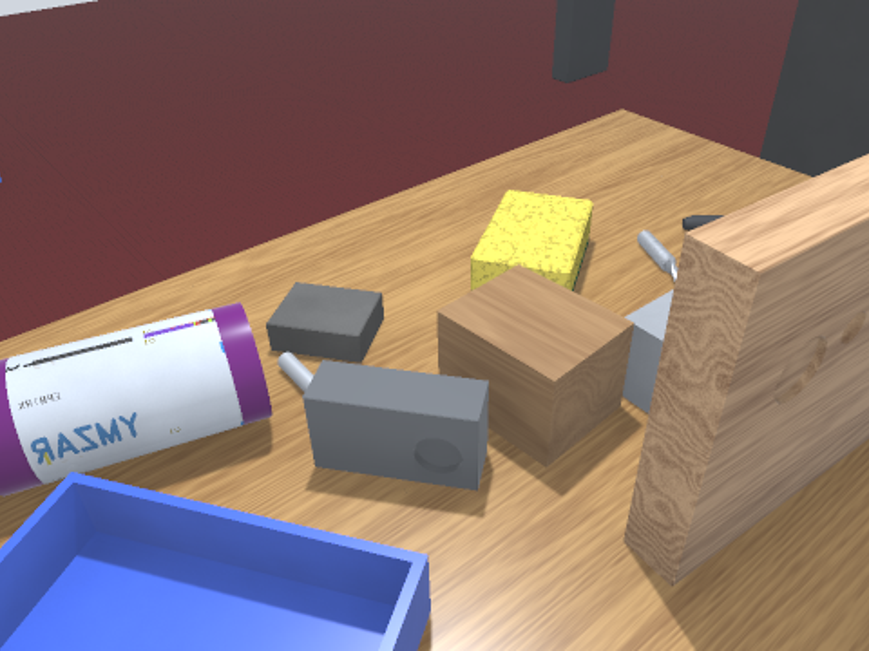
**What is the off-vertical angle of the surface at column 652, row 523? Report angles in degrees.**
roughly 0°

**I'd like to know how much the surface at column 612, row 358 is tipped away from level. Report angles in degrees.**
roughly 90°

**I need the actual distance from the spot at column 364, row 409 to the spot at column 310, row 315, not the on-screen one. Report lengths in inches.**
roughly 4.7 in

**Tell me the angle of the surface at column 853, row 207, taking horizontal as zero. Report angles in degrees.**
roughly 0°

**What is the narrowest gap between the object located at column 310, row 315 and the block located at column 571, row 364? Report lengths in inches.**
roughly 2.1 in

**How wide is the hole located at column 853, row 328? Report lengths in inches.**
roughly 0.6 in

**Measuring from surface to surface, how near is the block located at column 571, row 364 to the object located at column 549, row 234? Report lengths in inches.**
roughly 1.5 in

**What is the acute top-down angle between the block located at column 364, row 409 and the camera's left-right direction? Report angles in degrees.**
roughly 13°

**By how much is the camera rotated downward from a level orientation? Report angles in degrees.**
roughly 37°

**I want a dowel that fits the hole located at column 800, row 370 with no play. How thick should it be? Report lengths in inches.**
roughly 1.2 in

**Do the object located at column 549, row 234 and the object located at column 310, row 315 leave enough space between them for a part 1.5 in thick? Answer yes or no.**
yes

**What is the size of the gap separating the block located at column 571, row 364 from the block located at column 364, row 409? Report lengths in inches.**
roughly 0.5 in

